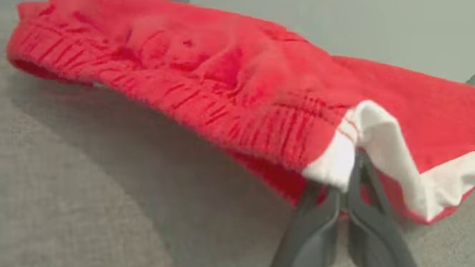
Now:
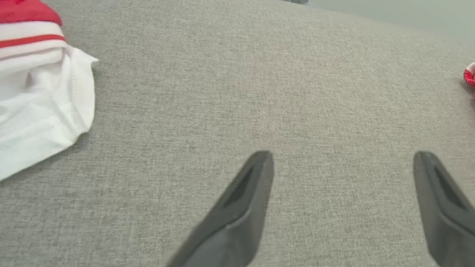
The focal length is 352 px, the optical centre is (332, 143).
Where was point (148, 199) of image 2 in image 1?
out of view
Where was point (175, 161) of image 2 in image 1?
out of view
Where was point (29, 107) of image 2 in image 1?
out of view
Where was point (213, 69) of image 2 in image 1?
out of view
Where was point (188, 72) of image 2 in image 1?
out of view
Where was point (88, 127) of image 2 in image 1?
out of view
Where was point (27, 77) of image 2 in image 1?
out of view
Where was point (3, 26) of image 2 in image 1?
out of view
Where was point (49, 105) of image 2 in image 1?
out of view
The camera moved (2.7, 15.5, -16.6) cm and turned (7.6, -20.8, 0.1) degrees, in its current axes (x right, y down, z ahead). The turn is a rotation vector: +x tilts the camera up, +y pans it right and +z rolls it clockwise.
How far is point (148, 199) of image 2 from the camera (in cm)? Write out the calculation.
Match in image 1: out of view, so can't triangulate
Depth by eye ≈ 17.3 cm
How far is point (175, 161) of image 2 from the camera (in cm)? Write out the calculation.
Match in image 1: out of view, so can't triangulate
Depth by eye ≈ 19.1 cm
